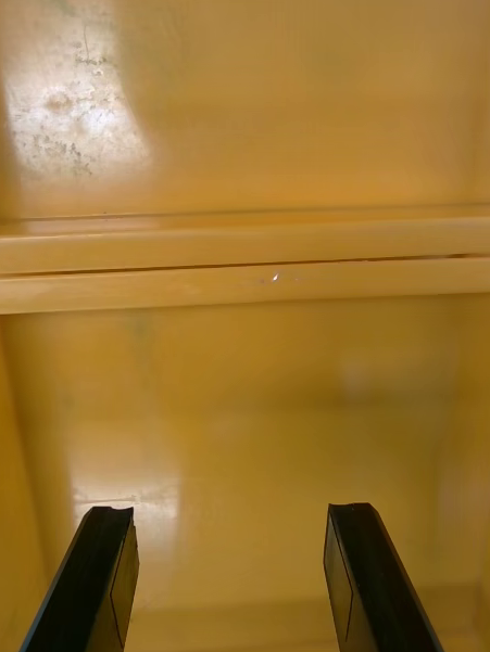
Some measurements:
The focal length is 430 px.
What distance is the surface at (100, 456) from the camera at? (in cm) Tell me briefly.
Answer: 26.0 centimetres from the camera.
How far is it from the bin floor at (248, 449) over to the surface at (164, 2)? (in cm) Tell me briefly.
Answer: Estimated: 24.4 centimetres.
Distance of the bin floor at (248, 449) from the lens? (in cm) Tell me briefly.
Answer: 26.6 centimetres or so.
